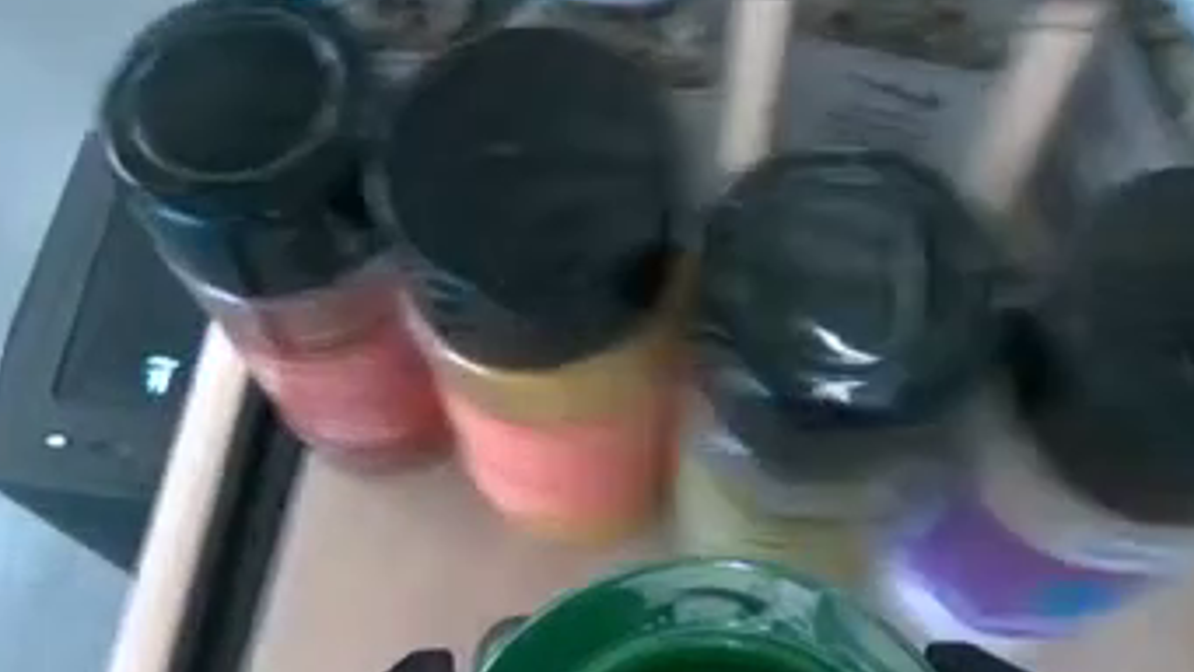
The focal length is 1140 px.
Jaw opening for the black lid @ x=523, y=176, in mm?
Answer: 40 millimeters
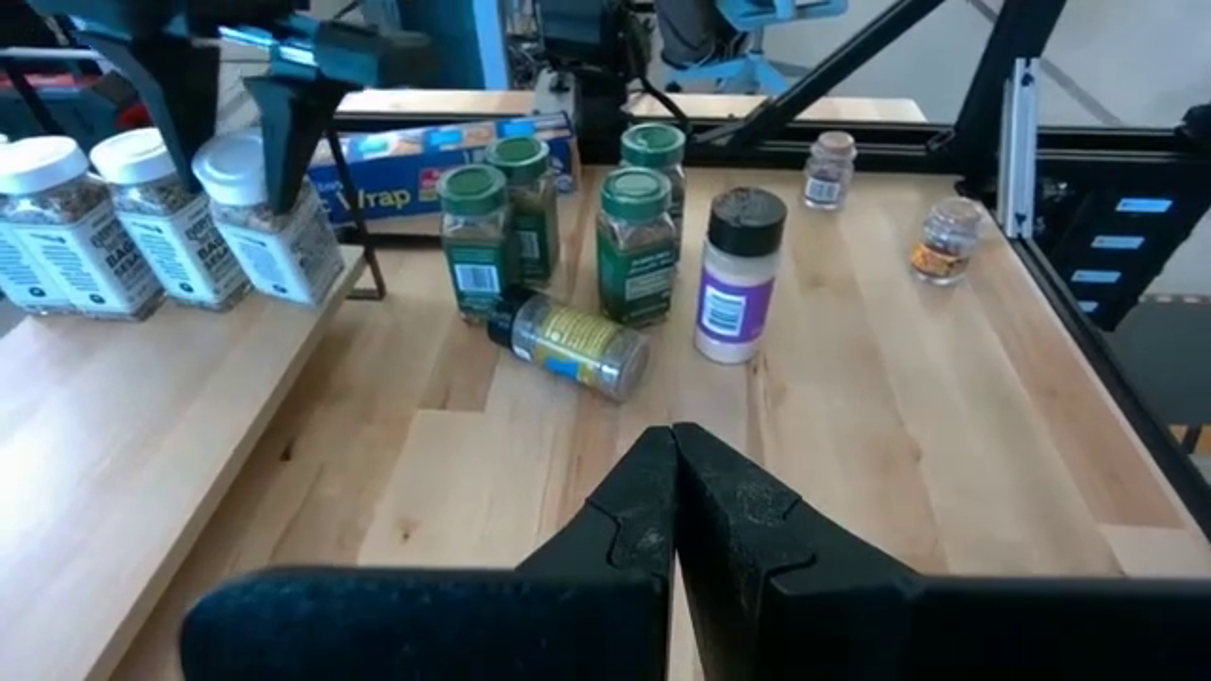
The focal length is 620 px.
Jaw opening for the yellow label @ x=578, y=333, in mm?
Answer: 45 millimeters
